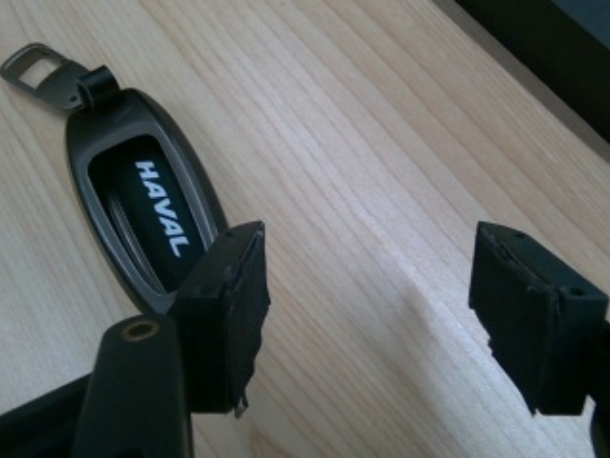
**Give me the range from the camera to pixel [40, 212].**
The camera is 16.0 centimetres from pixel [40, 212].

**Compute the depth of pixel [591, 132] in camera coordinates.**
Around 15.3 centimetres.

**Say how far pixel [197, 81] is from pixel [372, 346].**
The distance is about 12.5 centimetres.

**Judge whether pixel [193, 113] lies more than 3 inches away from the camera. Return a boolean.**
True

